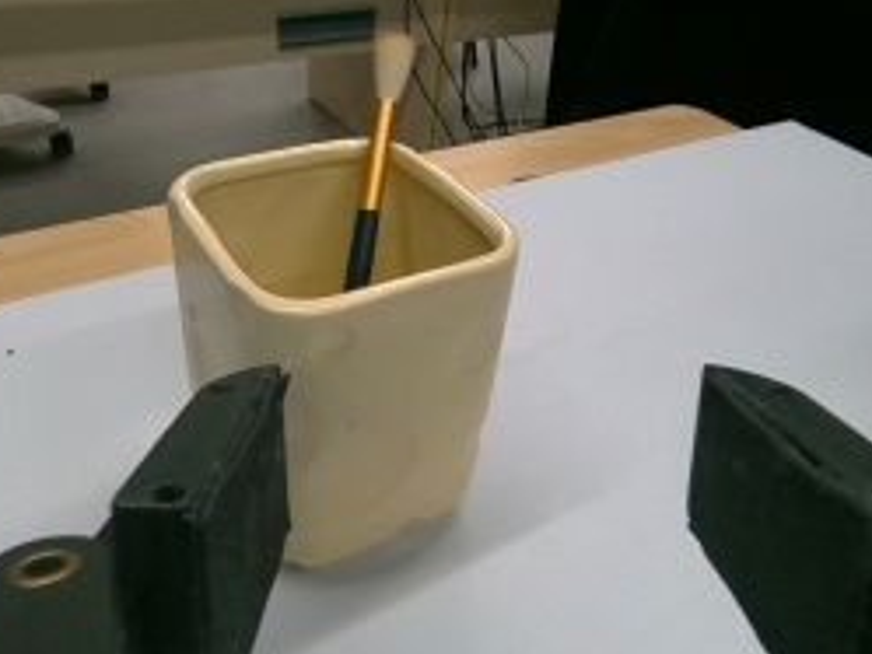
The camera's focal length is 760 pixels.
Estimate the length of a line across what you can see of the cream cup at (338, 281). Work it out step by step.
True size ≈ 13.0 cm
Edges: (270, 152), (457, 504)
Apparent size = √((457 - 270)² + (504 - 152)²) = 399 px
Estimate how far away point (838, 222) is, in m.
0.482
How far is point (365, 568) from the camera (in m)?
0.254
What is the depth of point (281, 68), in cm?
223.9
